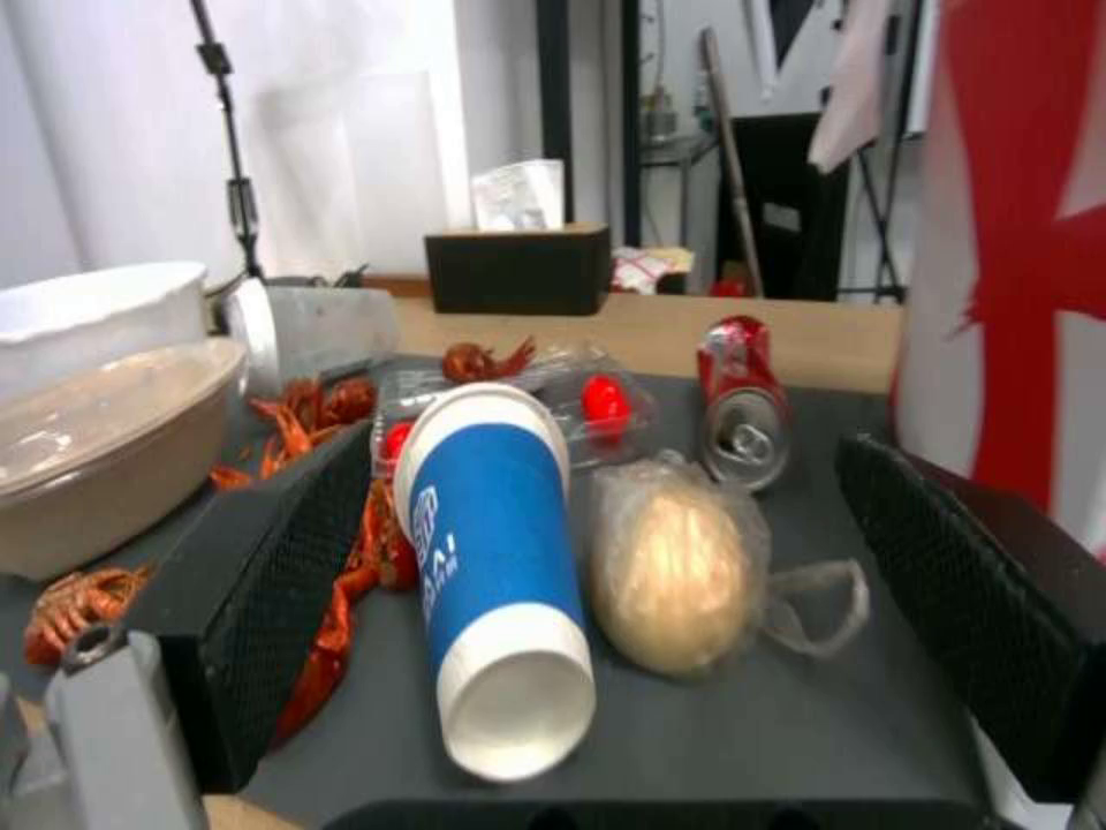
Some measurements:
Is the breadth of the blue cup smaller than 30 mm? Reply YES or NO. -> NO
